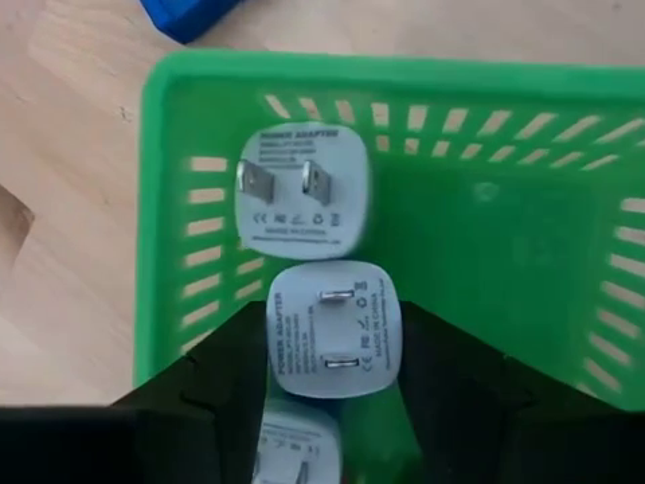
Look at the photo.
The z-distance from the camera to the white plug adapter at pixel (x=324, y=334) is 0.093 meters.
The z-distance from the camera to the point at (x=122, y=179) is 0.144 meters.
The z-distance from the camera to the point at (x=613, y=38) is 0.114 meters.
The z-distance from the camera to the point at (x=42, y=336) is 0.161 meters.
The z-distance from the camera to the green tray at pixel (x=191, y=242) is 0.094 meters.
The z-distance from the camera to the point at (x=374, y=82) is 0.072 meters.
